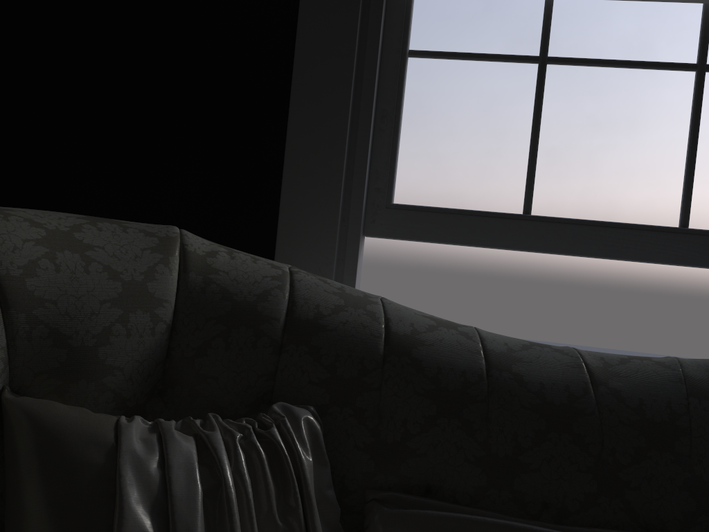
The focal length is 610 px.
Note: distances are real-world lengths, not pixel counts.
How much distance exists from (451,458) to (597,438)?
10.8 inches

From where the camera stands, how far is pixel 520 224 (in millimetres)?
1755

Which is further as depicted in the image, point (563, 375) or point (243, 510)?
point (563, 375)

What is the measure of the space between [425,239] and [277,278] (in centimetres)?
65

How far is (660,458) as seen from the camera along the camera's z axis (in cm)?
111

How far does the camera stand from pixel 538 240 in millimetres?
1749

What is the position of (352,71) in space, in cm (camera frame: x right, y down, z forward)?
(0, -59, 174)

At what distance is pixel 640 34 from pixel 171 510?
67.3 inches

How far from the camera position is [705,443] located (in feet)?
3.65

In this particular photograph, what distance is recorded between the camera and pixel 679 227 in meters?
1.70

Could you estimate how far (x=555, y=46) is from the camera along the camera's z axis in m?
1.77

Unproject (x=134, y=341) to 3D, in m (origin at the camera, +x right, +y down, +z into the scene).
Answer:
(-0.39, 0.11, 1.08)

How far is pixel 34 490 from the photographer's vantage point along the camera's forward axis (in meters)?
0.84

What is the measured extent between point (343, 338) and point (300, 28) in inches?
39.7

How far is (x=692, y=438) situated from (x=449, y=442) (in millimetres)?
444

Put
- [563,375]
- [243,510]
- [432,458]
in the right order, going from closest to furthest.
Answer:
[243,510]
[432,458]
[563,375]

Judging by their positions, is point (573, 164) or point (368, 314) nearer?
point (368, 314)

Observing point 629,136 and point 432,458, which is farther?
point 629,136

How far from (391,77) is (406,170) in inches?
10.9

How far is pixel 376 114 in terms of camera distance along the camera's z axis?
1.81 metres

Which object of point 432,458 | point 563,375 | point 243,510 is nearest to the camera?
point 243,510

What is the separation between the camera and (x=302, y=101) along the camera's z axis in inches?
69.4

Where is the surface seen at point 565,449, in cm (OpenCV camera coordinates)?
(39, 32, 113)
